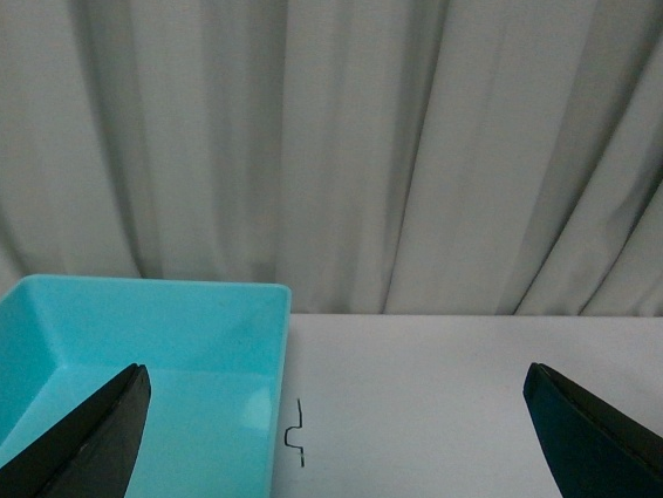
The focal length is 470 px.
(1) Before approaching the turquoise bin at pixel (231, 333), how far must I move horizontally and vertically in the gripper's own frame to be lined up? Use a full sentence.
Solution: The alignment correction needed for the turquoise bin at pixel (231, 333) in the tool frame is 2.4 inches to the left and 7.9 inches down.
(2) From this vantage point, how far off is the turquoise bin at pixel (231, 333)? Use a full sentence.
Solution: From the viewpoint of this photo, the turquoise bin at pixel (231, 333) is 17.1 inches away.
